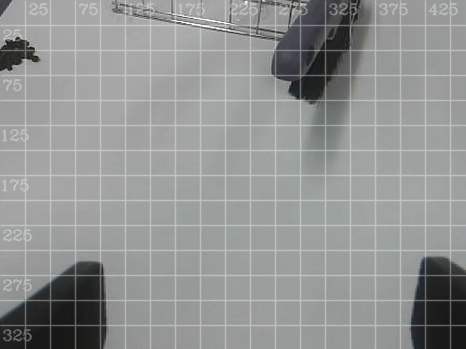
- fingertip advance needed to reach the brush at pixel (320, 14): 366 mm
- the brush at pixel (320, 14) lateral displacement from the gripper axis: 61 mm right
